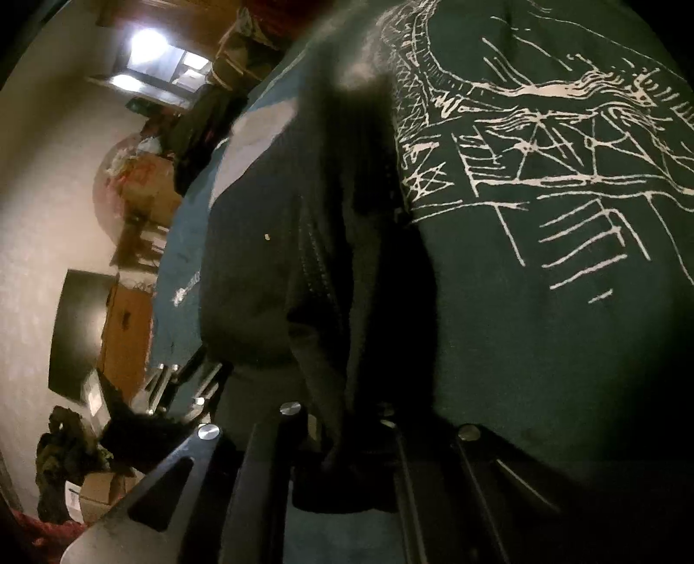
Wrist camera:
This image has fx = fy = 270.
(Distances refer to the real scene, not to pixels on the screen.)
> Any idea how far the spot at pixel (472, 461) is from the spot at pixel (463, 441)? A rough figure will do.
1 cm
> Any idea how far the spot at pixel (183, 221) is from the spot at pixel (155, 347)?
(a) 38 cm
(b) 58 cm
(c) 90 cm
a
> Any idea how far the spot at pixel (159, 335) is from the spot at pixel (237, 92)?
(a) 159 cm
(b) 25 cm
(c) 46 cm
(d) 85 cm
d
> What depth would a depth sensor at the camera report for the spot at pixel (159, 335)?
(a) 5 cm
(b) 23 cm
(c) 10 cm
(d) 50 cm
d
> What is the distance between the camera and the spot at pixel (472, 461)?
(a) 11 cm
(b) 6 cm
b
> Find the distance between the spot at pixel (237, 92) and the camera.
(a) 71 cm
(b) 26 cm
(c) 43 cm
a
